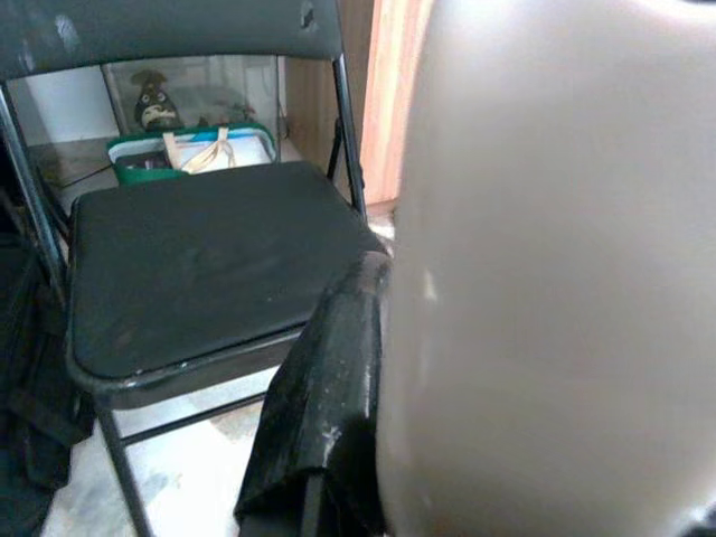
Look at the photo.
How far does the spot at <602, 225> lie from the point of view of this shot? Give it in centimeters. That's 5.4 cm.
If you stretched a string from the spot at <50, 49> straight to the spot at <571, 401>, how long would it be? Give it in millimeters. roughly 638 mm
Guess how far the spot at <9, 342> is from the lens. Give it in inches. The depth is 25.7 in.
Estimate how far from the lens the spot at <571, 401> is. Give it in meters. Approximately 0.058 m.
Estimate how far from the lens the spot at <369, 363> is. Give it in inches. It's about 2.6 in away.
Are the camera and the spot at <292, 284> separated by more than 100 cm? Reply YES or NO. NO.
